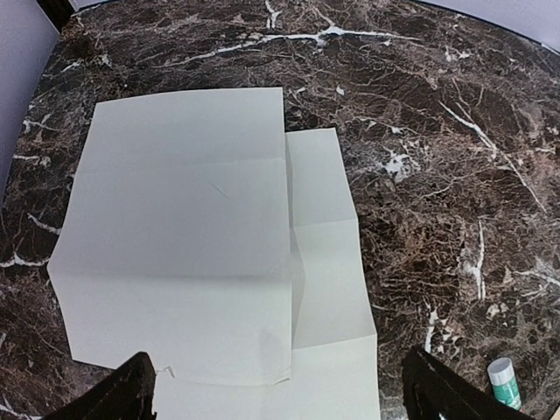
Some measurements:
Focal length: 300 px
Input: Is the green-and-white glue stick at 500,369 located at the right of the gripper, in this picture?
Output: yes
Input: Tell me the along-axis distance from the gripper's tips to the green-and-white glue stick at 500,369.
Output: approximately 4.7 centimetres
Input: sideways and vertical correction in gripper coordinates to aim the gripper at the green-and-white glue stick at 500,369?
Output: 19.1 centimetres right, 10.8 centimetres down
